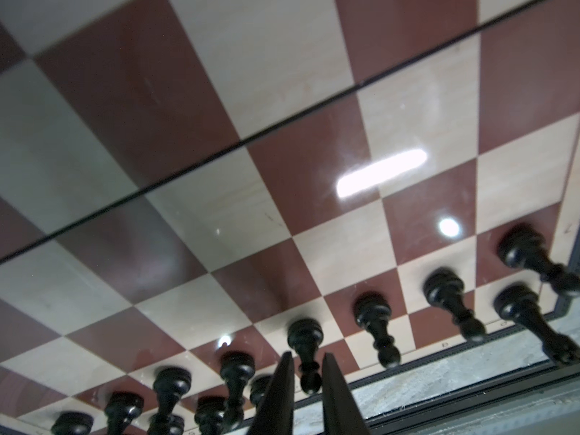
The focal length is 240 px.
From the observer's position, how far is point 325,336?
0.359 feet

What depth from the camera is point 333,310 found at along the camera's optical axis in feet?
0.332

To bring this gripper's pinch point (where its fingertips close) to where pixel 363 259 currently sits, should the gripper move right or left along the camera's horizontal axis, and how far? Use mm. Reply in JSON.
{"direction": "right", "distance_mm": 21}

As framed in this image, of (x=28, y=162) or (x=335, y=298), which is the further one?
(x=335, y=298)

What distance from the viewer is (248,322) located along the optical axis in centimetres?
10.1

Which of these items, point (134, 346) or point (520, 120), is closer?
point (520, 120)

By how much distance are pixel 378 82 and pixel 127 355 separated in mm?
130

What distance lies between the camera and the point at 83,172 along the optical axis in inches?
2.63

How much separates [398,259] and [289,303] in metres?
0.045

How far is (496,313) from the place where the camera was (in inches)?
4.44

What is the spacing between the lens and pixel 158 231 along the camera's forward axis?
7.7 cm

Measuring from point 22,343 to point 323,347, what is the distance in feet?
0.384

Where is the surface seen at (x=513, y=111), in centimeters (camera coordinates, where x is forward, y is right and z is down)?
(6.5, 6.3, -2.8)

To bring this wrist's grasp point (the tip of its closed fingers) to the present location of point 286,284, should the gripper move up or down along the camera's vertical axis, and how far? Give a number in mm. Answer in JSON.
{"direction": "up", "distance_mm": 30}

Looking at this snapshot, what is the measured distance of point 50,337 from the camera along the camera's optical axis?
9.6 cm

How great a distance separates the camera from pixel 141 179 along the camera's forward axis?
0.225ft

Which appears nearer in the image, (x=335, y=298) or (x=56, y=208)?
(x=56, y=208)

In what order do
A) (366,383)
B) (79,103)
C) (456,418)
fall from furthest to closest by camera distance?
(456,418)
(366,383)
(79,103)

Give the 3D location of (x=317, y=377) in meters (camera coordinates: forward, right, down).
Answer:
(0.091, 0.011, 0.057)

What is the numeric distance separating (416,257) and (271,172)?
0.205ft

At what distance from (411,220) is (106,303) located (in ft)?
0.359

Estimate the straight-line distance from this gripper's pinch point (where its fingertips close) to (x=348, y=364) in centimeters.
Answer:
4.4

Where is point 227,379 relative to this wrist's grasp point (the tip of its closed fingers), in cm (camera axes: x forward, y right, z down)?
(1.5, -3.3, 1.3)

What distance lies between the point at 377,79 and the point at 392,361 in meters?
0.084

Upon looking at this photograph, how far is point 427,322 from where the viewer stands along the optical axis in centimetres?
11.1

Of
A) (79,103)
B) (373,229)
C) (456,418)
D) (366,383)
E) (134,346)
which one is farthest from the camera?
(456,418)

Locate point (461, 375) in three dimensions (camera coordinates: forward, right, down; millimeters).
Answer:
(178, 134, 115)
